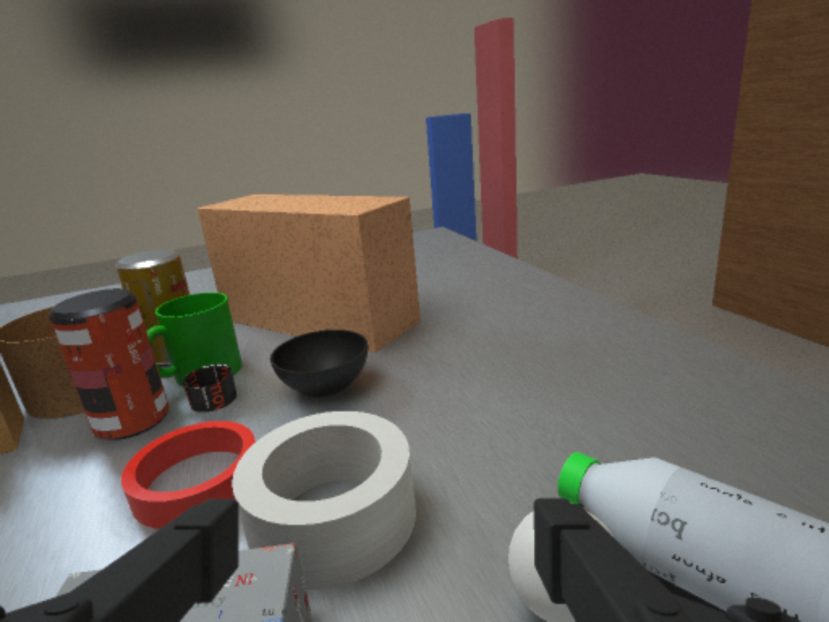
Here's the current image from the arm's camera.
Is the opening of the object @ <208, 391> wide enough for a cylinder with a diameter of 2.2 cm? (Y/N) Y
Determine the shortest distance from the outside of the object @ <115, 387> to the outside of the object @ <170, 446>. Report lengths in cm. 5.8
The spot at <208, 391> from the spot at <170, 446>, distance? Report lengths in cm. 7.7
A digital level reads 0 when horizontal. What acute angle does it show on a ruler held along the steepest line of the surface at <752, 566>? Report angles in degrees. 55
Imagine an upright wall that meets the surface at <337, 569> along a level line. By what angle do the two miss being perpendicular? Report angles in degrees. 90
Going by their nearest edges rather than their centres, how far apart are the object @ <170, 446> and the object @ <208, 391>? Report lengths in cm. 5.8
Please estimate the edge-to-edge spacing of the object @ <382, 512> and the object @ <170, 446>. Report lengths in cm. 1.8
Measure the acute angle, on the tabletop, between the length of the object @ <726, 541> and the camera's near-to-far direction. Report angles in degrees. 43
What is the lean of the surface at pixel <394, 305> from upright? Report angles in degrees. 0
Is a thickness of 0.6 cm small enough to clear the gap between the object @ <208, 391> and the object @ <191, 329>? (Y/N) Y
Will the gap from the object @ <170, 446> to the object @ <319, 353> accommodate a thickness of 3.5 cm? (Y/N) Y
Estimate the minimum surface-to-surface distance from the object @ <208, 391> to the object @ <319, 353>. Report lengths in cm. 4.0
